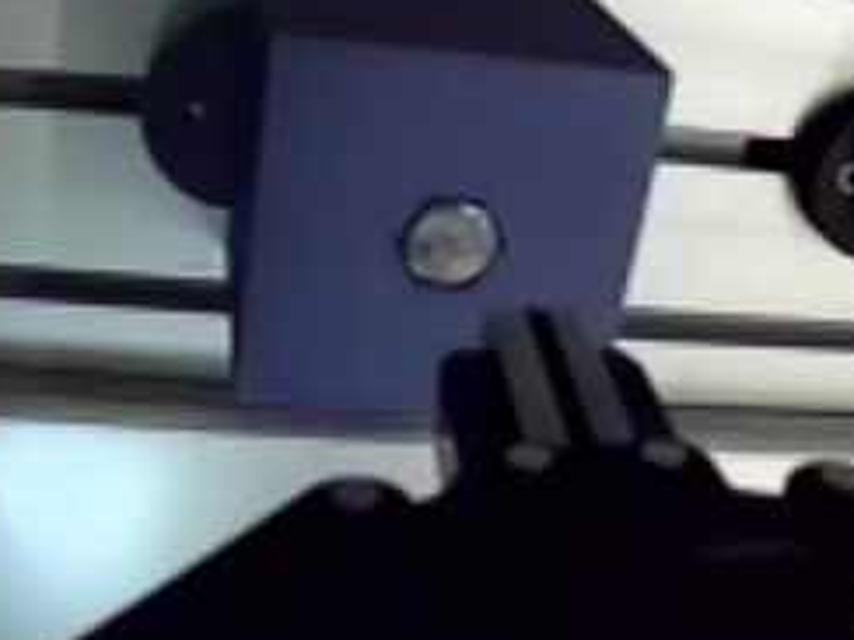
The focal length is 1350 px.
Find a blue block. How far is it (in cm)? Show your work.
Location: (463, 89)
Edge pixels: (250, 176), (641, 214)
Span in the image = sqrt((641 - 250)^2 + (214 - 176)^2) = 393 px
True span: about 7.5 cm
Depth = focal length * true span / span in the image = 1350 * 7.5 / 393 = 25.8 cm
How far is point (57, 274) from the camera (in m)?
0.33
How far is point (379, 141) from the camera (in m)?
0.24
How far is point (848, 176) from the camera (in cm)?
32.0
